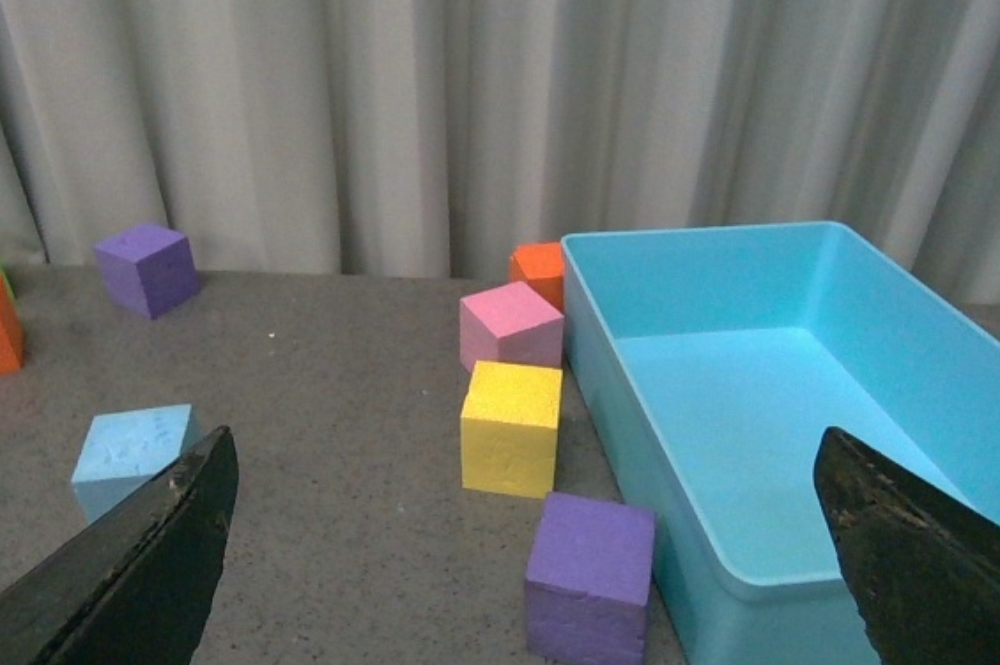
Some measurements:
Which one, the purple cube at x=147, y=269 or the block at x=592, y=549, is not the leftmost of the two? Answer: the block
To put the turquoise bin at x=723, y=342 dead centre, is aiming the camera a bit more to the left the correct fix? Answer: no
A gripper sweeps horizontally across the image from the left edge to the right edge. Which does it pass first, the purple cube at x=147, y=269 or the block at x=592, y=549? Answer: the purple cube
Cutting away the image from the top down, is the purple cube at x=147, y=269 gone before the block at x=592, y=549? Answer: yes
